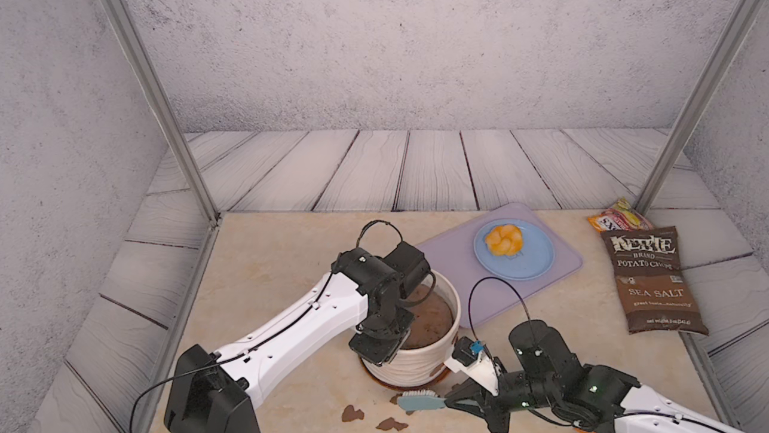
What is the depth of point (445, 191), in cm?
122.1
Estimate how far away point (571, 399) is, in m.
0.581
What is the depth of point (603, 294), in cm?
105.9
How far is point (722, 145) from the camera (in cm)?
95.5
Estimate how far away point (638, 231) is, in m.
1.154
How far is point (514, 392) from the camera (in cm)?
65.7
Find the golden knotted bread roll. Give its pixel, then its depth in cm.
(504, 240), 112.3 cm
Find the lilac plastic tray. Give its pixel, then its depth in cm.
(563, 260), 111.9 cm
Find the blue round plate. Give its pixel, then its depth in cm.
(535, 258), 112.6 cm
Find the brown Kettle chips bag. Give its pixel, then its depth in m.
(645, 262), 1.073 m
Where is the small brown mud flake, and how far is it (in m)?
(389, 423), 0.871 m
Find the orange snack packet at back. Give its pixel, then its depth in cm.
(620, 216), 118.0 cm
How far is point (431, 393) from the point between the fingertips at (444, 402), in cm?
3.3
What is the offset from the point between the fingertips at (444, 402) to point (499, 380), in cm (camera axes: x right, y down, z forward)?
7.6, -5.6, -6.2
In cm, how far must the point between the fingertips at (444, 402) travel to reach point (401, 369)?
12.7
